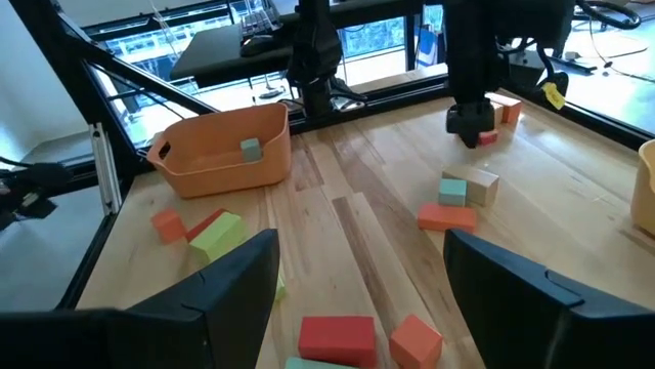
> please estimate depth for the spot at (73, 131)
Roughly 2.89m
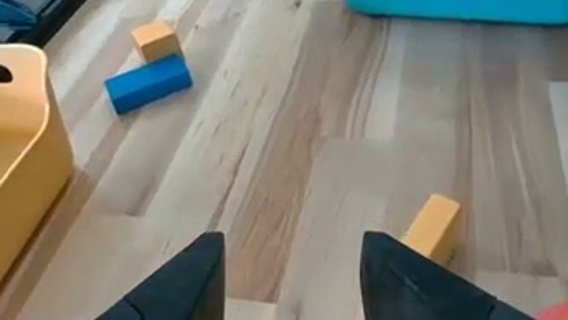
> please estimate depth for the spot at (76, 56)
Roughly 0.46m
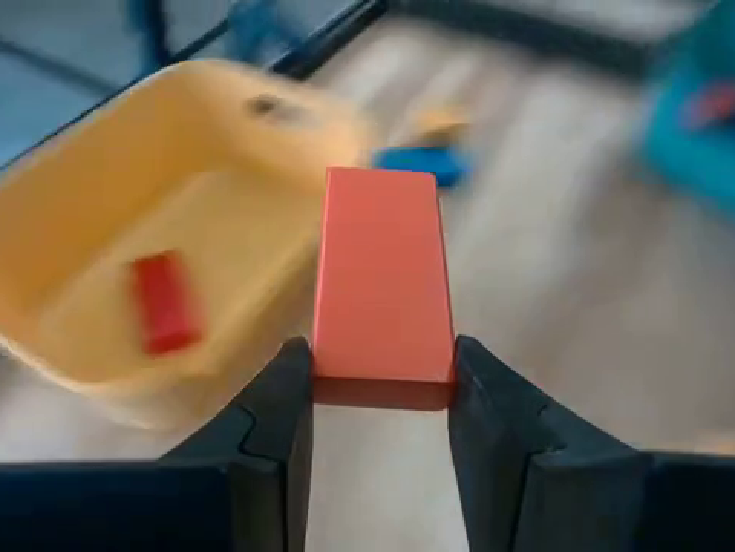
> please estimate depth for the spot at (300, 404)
Roughly 0.08m
